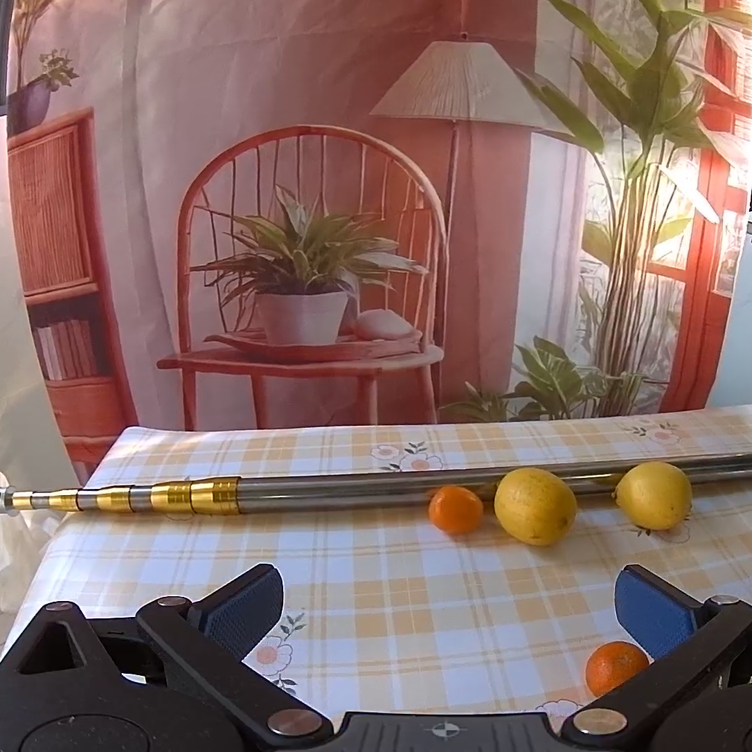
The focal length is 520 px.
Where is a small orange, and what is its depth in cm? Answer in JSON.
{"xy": [454, 508], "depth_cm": 37.7}
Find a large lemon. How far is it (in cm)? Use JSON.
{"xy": [534, 505], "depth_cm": 35.2}
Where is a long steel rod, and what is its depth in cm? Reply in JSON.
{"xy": [227, 496], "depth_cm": 38.0}
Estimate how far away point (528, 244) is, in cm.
71.9
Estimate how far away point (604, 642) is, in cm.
30.3
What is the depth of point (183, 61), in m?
0.505
